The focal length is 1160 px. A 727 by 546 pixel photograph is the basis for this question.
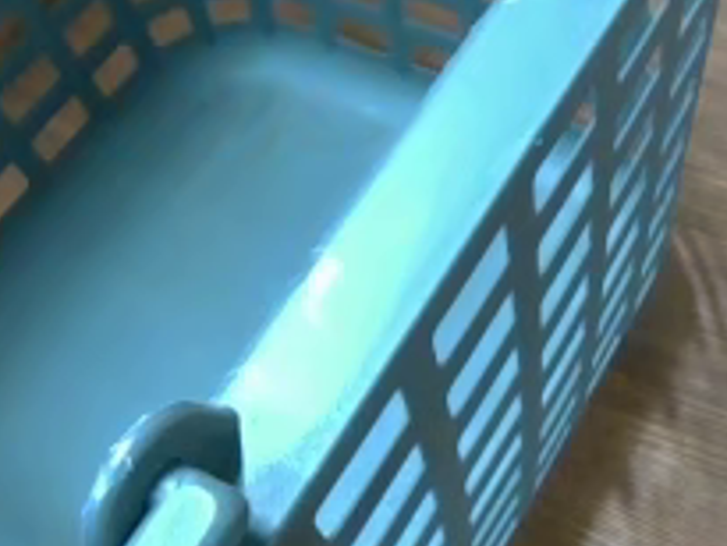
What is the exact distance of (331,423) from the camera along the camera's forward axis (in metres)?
0.131

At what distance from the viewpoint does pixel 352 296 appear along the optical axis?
0.140 meters

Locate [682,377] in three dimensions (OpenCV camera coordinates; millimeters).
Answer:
(119, 39, 418)

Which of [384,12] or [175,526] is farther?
[384,12]

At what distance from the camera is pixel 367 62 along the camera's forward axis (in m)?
0.489

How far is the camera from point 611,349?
382 mm

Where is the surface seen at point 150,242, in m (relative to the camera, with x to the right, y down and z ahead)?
(-0.079, -0.011, 0.468)

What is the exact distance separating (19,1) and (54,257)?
9.4cm

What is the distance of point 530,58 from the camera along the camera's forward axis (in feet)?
0.525

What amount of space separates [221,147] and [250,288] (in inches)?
2.71

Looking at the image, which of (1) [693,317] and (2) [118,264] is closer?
(1) [693,317]

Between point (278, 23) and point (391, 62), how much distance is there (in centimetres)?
5.5

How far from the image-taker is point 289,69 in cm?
50.0

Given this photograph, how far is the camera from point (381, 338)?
0.136 m

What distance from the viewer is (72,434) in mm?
430

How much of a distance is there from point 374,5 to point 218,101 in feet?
0.267
